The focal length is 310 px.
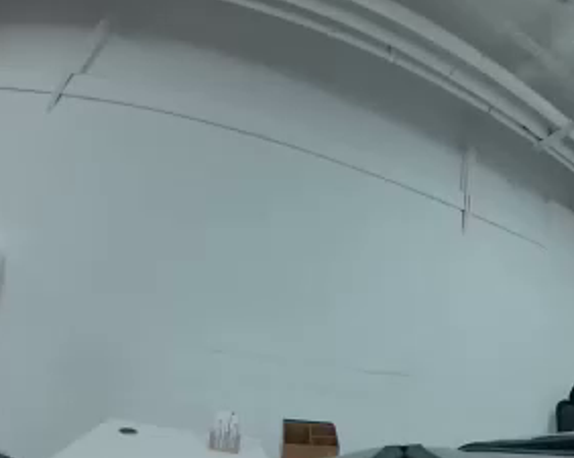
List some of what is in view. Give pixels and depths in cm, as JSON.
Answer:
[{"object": "box", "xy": [308, 438], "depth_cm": 98.2}]

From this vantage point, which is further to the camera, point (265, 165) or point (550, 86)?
point (550, 86)

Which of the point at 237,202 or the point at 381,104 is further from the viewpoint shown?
the point at 381,104

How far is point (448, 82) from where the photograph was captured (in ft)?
5.287

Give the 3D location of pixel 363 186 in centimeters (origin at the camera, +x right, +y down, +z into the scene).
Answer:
(41.5, -24.9, 172.1)

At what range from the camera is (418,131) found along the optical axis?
1.925m

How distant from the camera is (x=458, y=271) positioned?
1.636 m

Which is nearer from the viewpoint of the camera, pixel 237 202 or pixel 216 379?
pixel 216 379

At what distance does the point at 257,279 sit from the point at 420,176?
3.796 feet

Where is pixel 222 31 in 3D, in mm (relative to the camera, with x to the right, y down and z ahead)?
(-465, -1244, 1954)

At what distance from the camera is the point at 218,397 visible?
4.283 feet

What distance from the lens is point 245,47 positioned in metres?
1.934

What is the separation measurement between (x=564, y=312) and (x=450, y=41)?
2.109 metres

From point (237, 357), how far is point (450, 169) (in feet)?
5.626

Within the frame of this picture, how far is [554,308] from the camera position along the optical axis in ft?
5.398

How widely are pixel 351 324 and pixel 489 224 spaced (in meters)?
1.204

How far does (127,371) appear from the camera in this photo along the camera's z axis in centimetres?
130.5

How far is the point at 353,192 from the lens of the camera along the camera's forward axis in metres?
1.700
